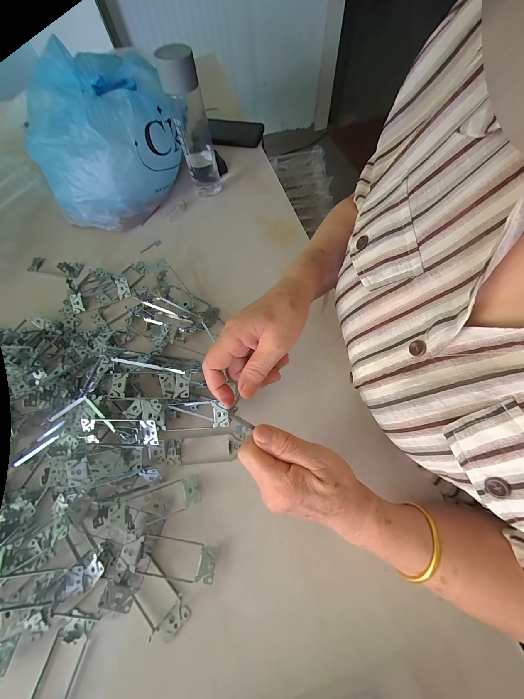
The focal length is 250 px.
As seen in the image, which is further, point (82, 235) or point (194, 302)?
point (82, 235)

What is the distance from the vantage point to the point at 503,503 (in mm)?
170

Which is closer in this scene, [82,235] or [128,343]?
[128,343]

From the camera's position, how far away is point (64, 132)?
0.416 metres

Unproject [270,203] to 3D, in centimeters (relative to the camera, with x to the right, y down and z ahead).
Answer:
(1.7, -29.7, 51.5)

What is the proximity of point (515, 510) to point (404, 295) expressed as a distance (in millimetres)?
165

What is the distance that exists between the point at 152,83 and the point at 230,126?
0.656 feet

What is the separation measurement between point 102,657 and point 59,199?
66.1 cm

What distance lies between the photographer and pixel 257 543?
0.990 feet

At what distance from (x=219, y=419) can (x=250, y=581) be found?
0.181m

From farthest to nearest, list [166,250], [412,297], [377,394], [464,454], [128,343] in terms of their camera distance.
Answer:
[166,250]
[128,343]
[377,394]
[412,297]
[464,454]

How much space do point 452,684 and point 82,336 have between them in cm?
62.0

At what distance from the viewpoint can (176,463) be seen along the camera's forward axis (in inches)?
13.26

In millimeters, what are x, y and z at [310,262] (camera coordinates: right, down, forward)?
(55, -99, 290)

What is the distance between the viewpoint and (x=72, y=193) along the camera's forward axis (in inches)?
17.60

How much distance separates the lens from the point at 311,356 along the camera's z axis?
0.384 m

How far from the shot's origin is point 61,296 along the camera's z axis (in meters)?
0.448

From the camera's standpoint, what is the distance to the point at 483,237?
0.557 feet

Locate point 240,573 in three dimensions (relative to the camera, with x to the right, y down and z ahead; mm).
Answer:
(-25, 256, 289)

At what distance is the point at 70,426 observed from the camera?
1.110 ft

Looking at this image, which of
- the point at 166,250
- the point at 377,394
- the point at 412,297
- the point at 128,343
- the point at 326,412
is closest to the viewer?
the point at 412,297

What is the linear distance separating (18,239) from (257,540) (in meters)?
0.683

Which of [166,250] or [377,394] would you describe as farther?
[166,250]
